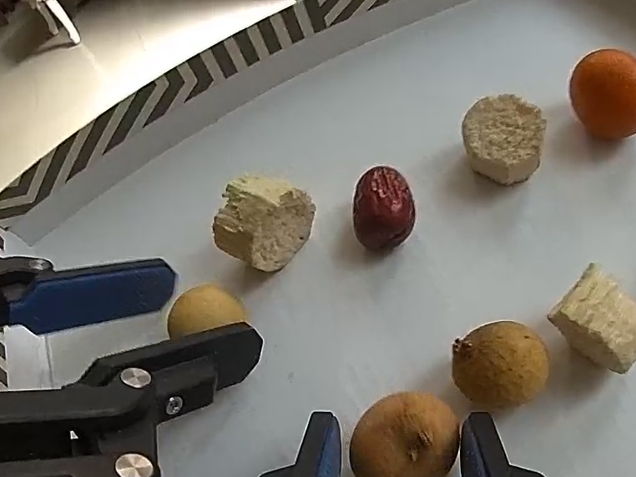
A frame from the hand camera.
If the photo were cut vertically halfway between the pale beige fruit chunk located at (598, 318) and the wrinkled red date, would the pale beige fruit chunk be on the right or left piece?
[a] right
[b] left
a

The gripper is over the pale beige fruit chunk and must go to the wrinkled red date. Which way across the image should it move, right or left?
[a] left
[b] right
a

If the image is revealed gradually from the bottom up, which of the wrinkled red date or the pale beige fruit chunk appears last?
[a] the wrinkled red date
[b] the pale beige fruit chunk
a

If the photo is cropped starting at the lower edge, would the wrinkled red date be removed before the pale beige fruit chunk?
[a] no
[b] yes
a

